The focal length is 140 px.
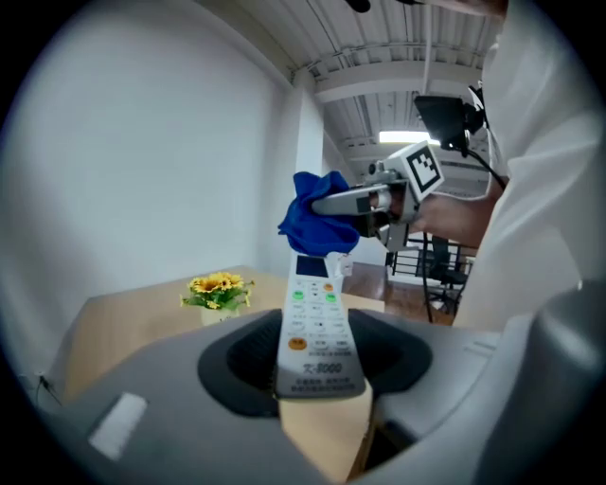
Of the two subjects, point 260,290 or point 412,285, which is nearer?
point 260,290

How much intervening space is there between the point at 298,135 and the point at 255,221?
2.835 ft

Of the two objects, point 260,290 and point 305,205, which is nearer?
point 305,205

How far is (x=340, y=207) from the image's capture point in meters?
0.176

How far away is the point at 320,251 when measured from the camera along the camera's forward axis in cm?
19.2

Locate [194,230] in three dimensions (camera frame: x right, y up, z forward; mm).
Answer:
(-662, 62, 731)

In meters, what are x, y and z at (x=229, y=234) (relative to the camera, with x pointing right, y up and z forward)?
(-0.539, 0.047, 0.949)

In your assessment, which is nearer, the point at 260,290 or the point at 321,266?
the point at 321,266

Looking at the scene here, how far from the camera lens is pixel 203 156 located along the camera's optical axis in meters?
0.687

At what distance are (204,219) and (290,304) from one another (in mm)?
919

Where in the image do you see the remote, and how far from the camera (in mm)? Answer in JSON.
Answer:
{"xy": [317, 322], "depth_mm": 104}

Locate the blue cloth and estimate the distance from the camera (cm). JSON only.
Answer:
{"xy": [314, 218], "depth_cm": 19.4}

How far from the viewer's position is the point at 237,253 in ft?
3.353

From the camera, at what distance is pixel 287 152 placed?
46.38 inches

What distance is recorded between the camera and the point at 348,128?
2202 mm

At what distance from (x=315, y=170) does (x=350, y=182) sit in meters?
2.650

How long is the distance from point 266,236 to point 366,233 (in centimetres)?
115.6

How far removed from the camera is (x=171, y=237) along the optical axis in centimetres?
61.6

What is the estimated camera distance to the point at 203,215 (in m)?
0.764
